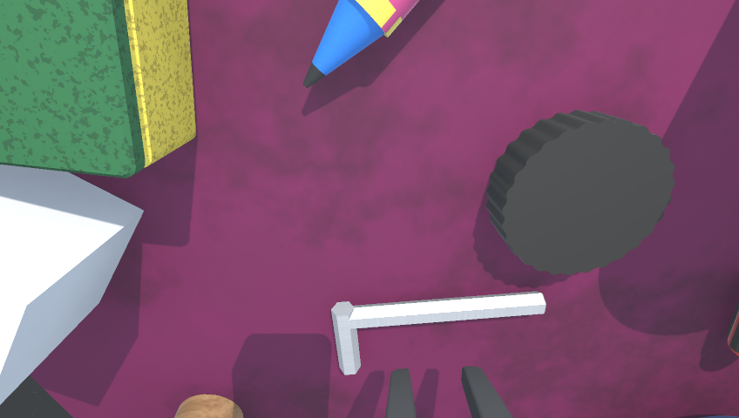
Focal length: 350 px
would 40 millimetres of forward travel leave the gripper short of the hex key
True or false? false
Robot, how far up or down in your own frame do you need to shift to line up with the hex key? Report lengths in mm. up by 11
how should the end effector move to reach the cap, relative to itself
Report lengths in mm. right by 42, up by 65, forward by 10
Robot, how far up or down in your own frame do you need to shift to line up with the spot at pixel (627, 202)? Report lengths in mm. up by 61
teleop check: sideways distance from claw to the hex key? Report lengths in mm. left by 2
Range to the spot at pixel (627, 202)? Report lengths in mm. 111
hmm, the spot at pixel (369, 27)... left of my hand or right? left
